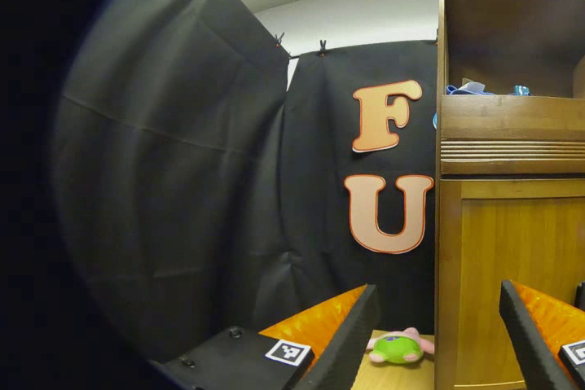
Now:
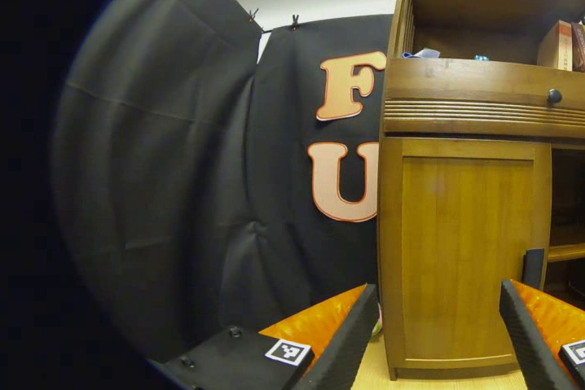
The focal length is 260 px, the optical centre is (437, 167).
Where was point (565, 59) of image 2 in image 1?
out of view
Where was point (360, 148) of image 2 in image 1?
[399, 181]
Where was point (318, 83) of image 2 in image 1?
[351, 113]
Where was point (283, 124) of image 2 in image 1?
[316, 155]
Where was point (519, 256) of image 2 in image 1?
[573, 287]
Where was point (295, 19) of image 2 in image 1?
[323, 45]
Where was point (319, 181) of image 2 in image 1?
[357, 212]
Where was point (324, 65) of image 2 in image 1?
[357, 94]
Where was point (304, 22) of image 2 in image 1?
[332, 48]
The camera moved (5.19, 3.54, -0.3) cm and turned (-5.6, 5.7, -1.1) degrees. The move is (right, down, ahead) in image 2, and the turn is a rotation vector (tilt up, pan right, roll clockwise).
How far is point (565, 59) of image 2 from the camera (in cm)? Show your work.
Match in image 1: out of view, so can't triangulate
Estimated depth ≈ 60.2 cm
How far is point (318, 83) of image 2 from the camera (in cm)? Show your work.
Match in image 1: (351, 113)
Lens distortion: too large to triangulate
Estimated depth ≈ 96.6 cm
